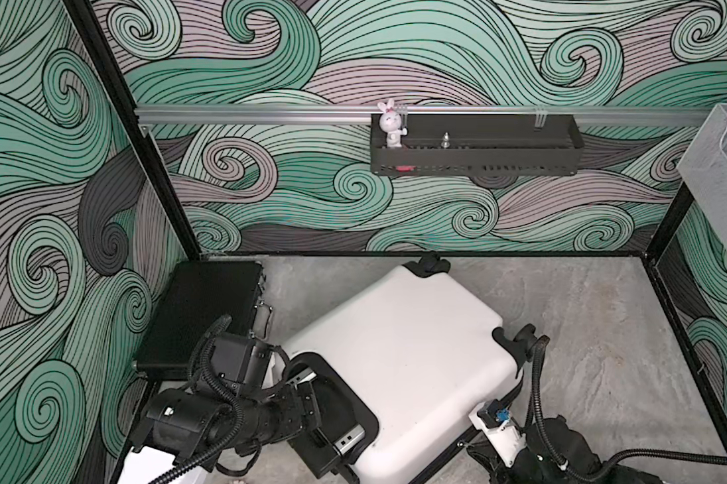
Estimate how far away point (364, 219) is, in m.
1.193
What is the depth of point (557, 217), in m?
1.199
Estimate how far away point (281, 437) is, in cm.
63.1
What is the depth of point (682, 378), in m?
1.008
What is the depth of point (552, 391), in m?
0.993
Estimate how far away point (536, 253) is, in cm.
125.8
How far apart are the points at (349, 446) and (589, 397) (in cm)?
53.0
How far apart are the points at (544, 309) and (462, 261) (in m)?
0.240
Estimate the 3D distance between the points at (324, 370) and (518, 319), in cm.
50.9
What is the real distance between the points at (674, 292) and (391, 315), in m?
0.775
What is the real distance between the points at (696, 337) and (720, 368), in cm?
10.0
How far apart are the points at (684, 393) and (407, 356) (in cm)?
60.4
